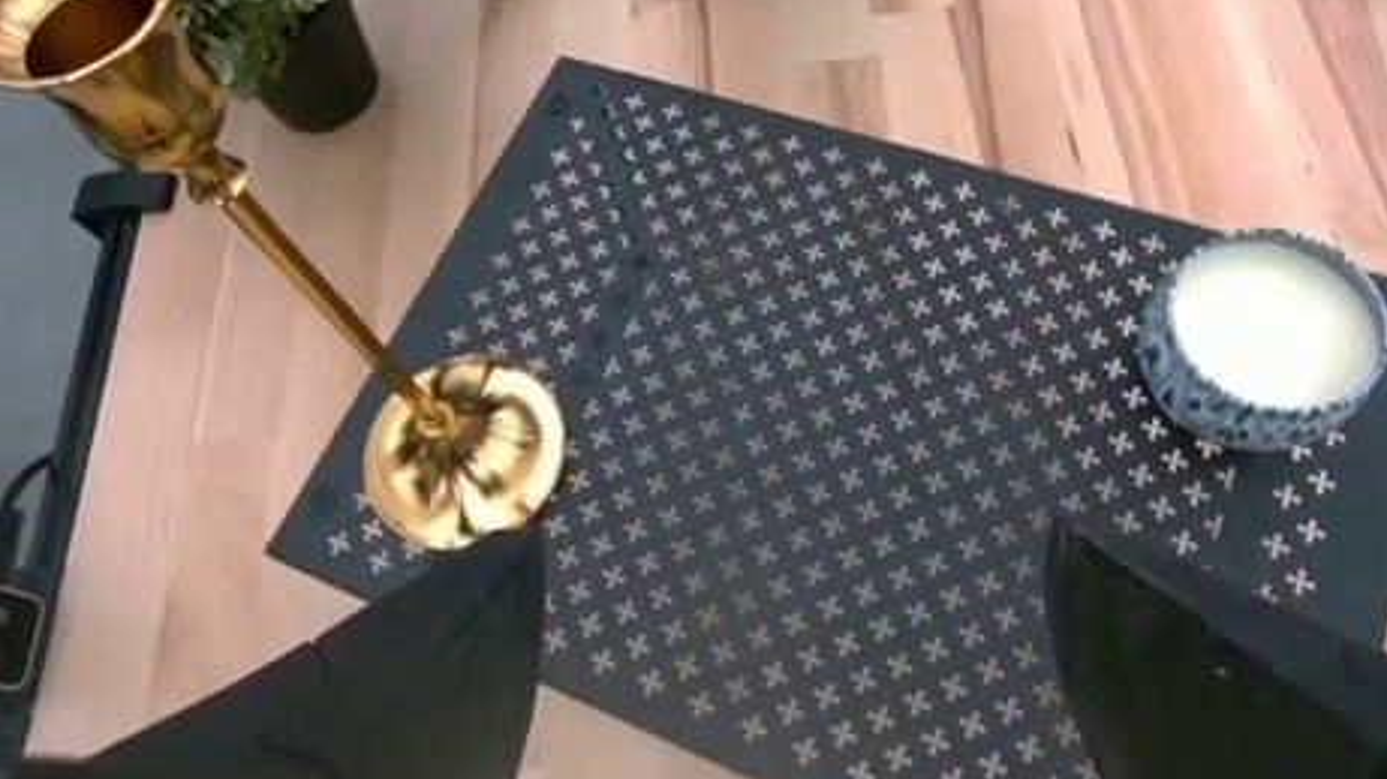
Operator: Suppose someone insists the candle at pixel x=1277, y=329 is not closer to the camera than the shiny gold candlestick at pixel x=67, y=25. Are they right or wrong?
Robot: Right
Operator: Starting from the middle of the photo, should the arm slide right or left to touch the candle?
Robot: Right
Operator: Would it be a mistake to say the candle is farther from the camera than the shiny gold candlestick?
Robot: No
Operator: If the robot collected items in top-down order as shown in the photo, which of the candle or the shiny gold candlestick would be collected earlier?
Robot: The shiny gold candlestick
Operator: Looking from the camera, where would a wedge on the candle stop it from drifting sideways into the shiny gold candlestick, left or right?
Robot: Left
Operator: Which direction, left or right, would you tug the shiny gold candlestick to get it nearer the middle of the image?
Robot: Right
